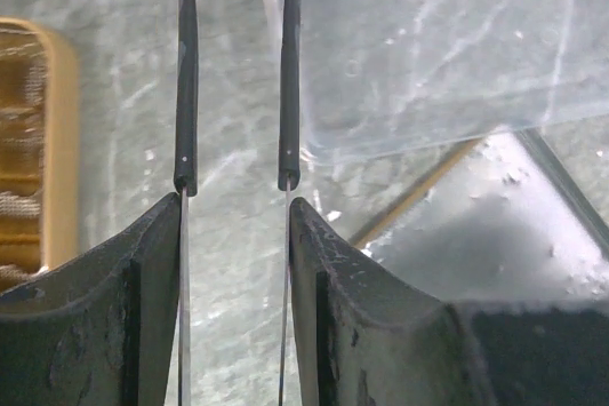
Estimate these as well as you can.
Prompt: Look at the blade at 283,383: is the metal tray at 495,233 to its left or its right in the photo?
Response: right

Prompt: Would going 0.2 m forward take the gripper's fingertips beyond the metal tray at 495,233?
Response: yes

